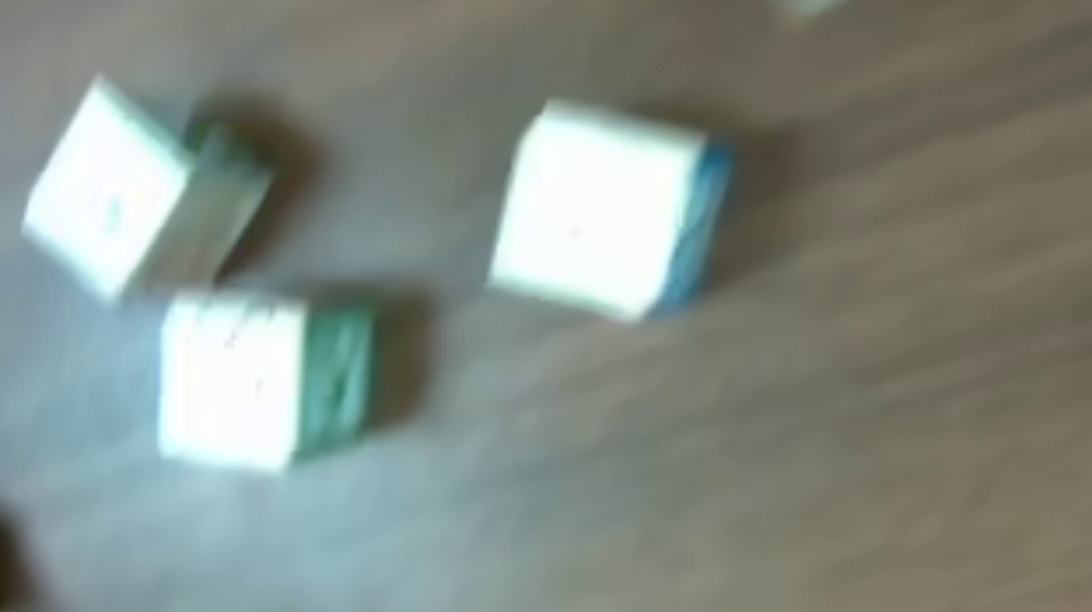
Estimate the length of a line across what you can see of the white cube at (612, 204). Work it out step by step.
True size ≈ 3.4 cm
Endpoints: (587, 307), (633, 120)
Size in pixels = √((633 − 587)² + (307 − 120)²) = 193 px
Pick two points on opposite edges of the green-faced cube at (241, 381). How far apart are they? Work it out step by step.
True size ≈ 4.2 cm
Endpoints: (164, 378), (374, 387)
Size in pixels = √((374 − 164)² + (387 − 378)²) = 210 px
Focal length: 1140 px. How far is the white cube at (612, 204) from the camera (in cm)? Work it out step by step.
Distance from the camera = focal length × true size / size in pixels = 1140 × 3.4 / 193 = 20.1 cm
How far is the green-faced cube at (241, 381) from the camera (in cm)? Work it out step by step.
Distance from the camera = focal length × true size / size in pixels = 1140 × 4.2 / 210 = 22.8 cm
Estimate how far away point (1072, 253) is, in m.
0.208
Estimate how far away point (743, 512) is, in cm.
22.7
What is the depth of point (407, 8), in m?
0.241
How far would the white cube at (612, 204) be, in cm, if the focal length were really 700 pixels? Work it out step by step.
Distance from the camera = focal length × true size / size in pixels = 700 × 3.4 / 193 = 12.3 cm
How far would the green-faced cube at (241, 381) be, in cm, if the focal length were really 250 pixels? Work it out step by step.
Distance from the camera = focal length × true size / size in pixels = 250 × 4.2 / 210 = 5.0 cm
